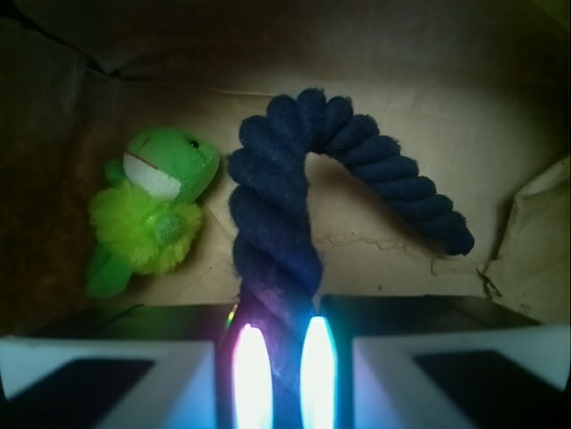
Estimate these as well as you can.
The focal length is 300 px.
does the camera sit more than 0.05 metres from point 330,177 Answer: Yes.
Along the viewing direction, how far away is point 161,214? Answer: 0.117 metres.
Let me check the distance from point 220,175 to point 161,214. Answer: 0.033 metres.
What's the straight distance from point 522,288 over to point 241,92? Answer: 0.144 metres.
